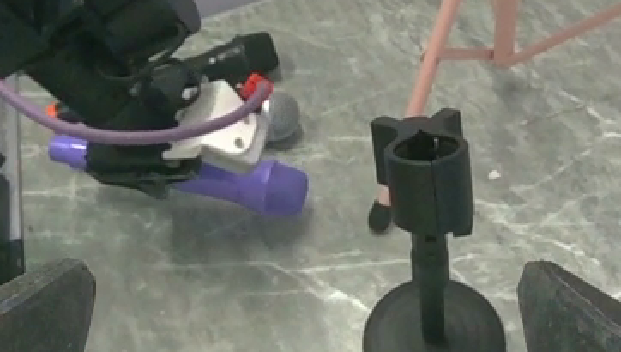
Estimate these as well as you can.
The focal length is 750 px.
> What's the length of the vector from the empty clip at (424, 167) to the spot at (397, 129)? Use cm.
6.3 centimeters
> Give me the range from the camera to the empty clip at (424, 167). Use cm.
36.4 centimeters
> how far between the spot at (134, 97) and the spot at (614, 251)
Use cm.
40.2 centimeters
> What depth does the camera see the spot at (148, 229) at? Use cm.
69.2 centimeters
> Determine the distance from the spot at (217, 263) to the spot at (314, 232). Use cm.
9.0 centimeters
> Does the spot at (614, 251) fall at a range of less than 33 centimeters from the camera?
nope
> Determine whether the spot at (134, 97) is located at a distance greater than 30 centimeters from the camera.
yep
